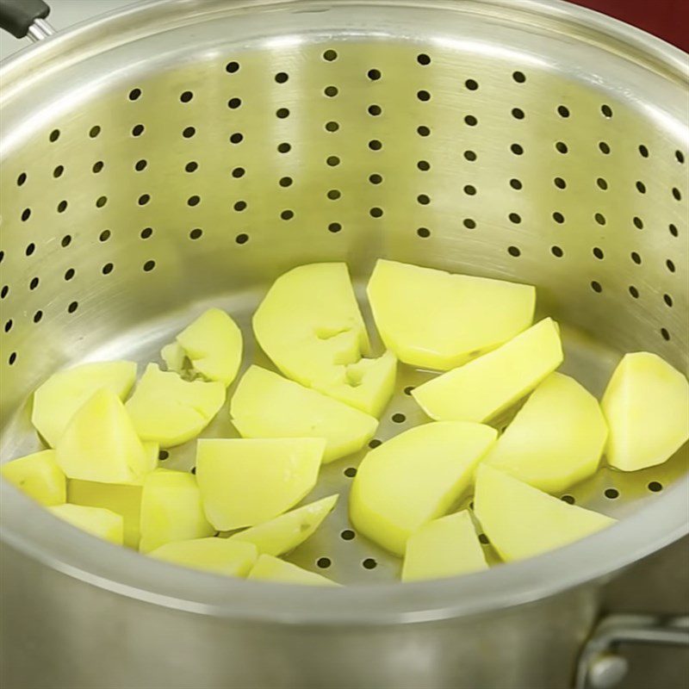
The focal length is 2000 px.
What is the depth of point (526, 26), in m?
0.68
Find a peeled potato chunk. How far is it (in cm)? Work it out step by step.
Location: (445, 313)
Opposite edges: (371, 307), (531, 319)
Span in the image = √((531 - 371)² + (319 - 307)²) = 160 px
Physical span ≈ 5.6 cm
Distance = focal length · physical span / span in the image = 2000 · 5.6 / 160 = 70.0 cm
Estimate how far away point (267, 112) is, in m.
0.69
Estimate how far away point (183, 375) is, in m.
0.70
